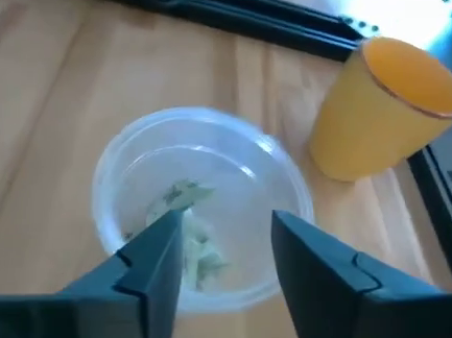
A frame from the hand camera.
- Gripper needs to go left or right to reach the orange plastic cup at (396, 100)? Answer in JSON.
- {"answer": "right"}
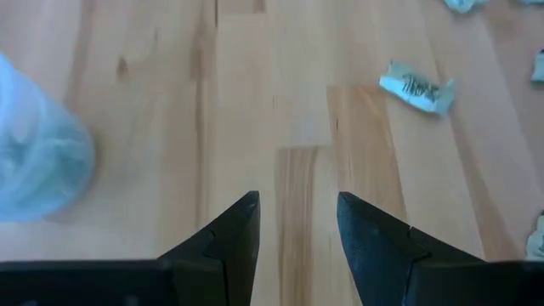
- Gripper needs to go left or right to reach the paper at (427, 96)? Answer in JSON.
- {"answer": "right"}
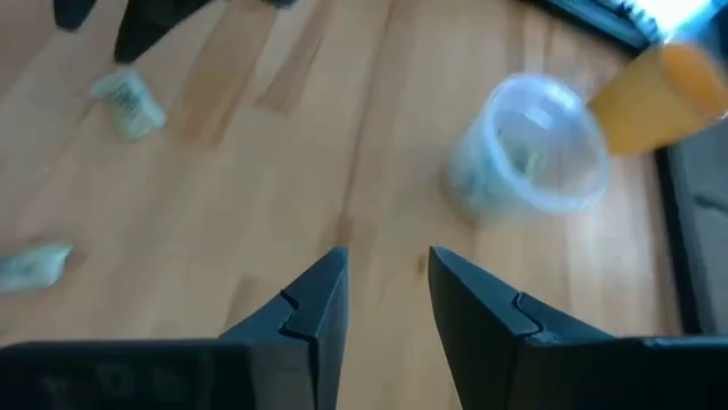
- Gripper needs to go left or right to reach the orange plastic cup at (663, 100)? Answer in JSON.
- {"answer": "right"}
